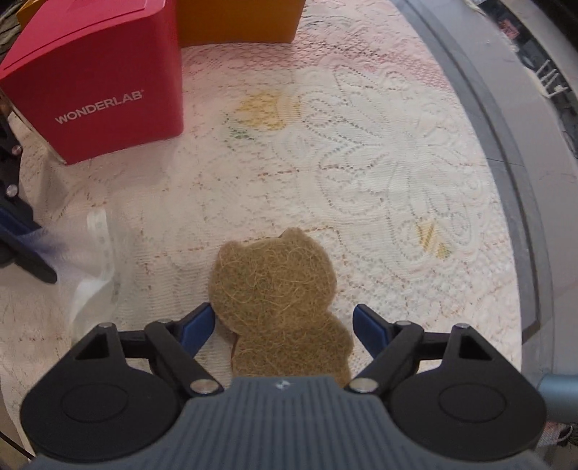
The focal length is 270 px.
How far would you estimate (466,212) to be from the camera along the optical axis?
0.255m

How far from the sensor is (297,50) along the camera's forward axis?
0.862 ft

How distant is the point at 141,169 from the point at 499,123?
1.436 meters

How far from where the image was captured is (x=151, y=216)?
19.9 cm

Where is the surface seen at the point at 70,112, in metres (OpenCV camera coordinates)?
(-0.159, -0.095, 0.133)

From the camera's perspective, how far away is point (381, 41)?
0.972 feet

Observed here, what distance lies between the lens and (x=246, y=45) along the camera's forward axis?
25.4 centimetres

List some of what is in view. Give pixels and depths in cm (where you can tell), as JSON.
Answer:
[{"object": "mesh bag", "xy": [94, 275]}, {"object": "white lace cloth", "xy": [361, 162]}, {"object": "red box", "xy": [108, 79], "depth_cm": 12.5}, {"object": "brown bear-shaped scrub sponge", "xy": [277, 285], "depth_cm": 17.9}, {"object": "orange box", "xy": [238, 21], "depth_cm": 22.1}]

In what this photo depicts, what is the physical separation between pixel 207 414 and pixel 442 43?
167.0cm

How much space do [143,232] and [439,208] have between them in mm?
281

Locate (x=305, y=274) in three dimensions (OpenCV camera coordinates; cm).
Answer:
(1.3, 2.2, 18.4)

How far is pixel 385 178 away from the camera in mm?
243

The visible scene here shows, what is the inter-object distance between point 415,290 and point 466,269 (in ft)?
0.248

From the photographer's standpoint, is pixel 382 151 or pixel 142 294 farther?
pixel 382 151

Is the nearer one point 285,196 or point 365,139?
point 285,196

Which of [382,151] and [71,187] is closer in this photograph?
[71,187]

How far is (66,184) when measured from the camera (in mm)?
189

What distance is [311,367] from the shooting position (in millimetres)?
170
